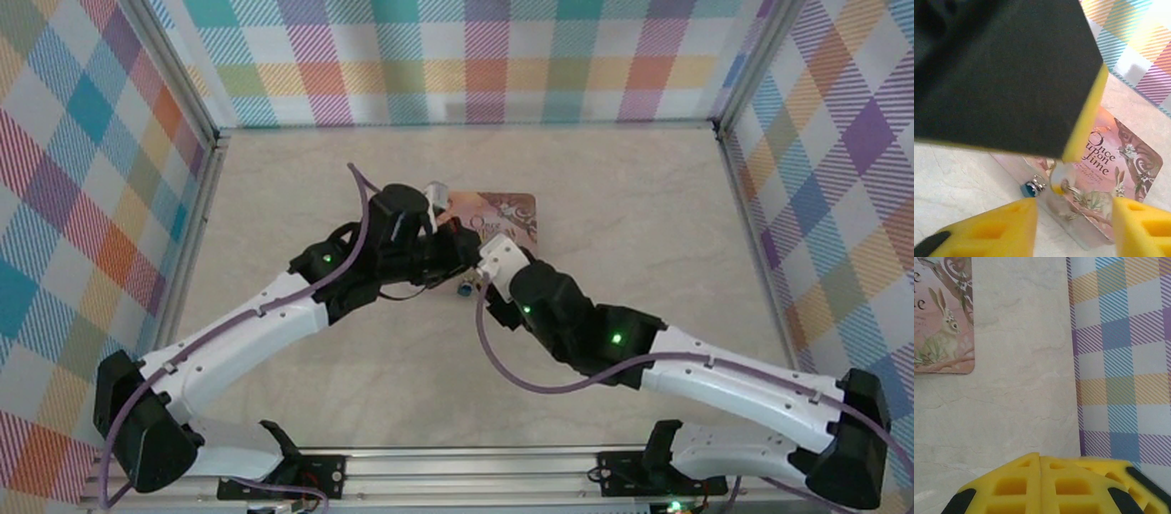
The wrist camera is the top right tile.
The key at pixel column 1061, row 178 is positioned to the gripper's left.
From the fingertips, the distance to the tiny blue-bodied padlock at pixel column 1032, row 188 comes to 0.212 m.
With respect to the gripper tips, the lateral displacement of the pink-beige illustrated rectangular tin at pixel column 1129, row 160 is 0.090 m to the right.
Ignoring sideways offset, the key at pixel column 1061, row 178 is ahead of the fingertips along the gripper's pointing direction by 0.149 m.
